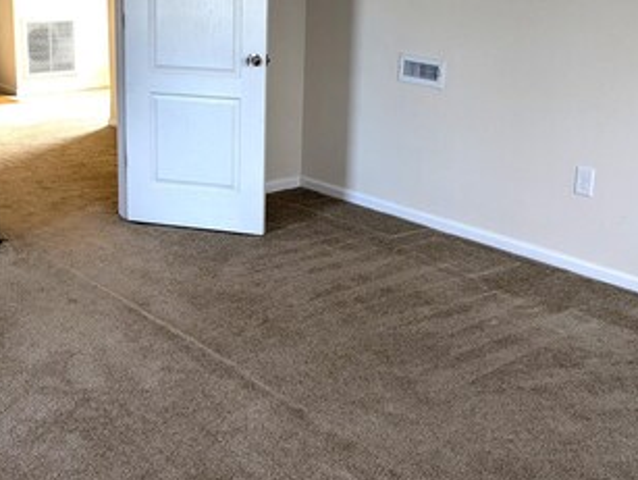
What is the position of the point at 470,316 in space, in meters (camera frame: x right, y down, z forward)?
(0.58, 0.29, 3.53)

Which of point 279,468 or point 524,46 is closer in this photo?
point 279,468

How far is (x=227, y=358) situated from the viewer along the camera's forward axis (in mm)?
3064

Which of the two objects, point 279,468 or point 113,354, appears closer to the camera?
point 279,468

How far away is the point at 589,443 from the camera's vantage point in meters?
2.69

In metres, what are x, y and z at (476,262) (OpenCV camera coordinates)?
(0.71, 0.10, 4.11)

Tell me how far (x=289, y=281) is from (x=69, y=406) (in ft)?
4.28

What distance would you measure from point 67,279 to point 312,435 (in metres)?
1.55

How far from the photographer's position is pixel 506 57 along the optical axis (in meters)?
4.08

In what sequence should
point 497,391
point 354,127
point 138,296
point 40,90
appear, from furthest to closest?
1. point 40,90
2. point 354,127
3. point 138,296
4. point 497,391

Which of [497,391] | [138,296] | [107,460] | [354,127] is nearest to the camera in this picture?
[107,460]

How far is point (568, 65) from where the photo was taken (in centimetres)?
386

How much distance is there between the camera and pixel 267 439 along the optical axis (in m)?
2.60

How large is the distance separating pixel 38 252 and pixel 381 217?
181 cm

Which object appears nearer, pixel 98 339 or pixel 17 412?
pixel 17 412

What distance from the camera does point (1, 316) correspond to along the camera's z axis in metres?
3.32

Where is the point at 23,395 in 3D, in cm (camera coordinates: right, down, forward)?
(-94, 49, 276)

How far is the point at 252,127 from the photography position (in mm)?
4178

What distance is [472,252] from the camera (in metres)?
4.25

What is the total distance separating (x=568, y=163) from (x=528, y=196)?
10.3 inches

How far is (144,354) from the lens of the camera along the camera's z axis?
3.06 metres

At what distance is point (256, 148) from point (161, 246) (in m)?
0.66

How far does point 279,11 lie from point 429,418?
2.84m
